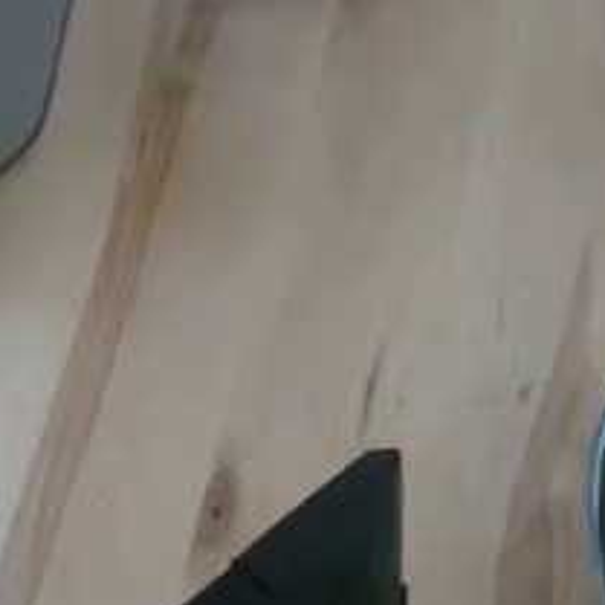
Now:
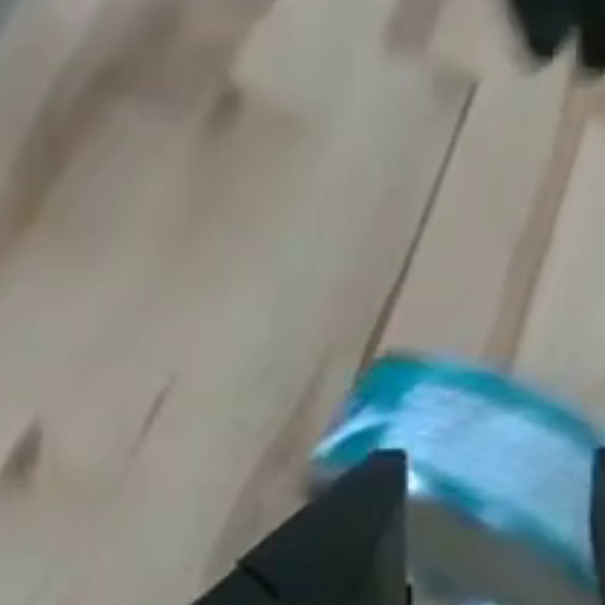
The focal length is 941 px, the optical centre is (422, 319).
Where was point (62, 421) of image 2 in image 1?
[258, 436]
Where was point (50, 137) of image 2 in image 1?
[161, 85]
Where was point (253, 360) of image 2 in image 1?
[483, 296]
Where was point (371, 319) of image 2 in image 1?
out of view
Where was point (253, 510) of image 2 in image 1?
[537, 510]
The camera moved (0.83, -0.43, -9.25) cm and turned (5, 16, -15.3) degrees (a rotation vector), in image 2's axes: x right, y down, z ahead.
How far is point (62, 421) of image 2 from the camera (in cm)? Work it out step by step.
In image 1: (258, 436)
Lens distortion: small
With the camera's turn undone = (258, 436) rotated by (-5, -16, 15.3) degrees = (-77, 445)
Parallax in x = -77 − 62 = -139 px
Pixels from centre = -77 − 422 = -499 px
Depth = (focal length × move right − pixels from centre × move ahead) / parallax = (941 × 0.83 − (-499) × (-9.25)) / (-139) = (781.03 − 4615.75) / (-139) = -3834.72 / (-139) = 27.6 cm
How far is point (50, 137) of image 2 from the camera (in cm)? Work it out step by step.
In image 1: (161, 85)
Lens distortion: small
With the camera's turn undone = (161, 85) rotated by (-5, -16, 15.3) degrees = (-70, 45)
Parallax in x = -70 − 50 = -120 px
Pixels from centre = -70 − 422 = -492 px
Depth = (focal length × move right − pixels from centre × move ahead) / parallax = (941 × 0.83 − (-492) × (-9.25)) / (-120) = (781.03 − 4551) / (-120) = -3769.97 / (-120) = 31.4 cm
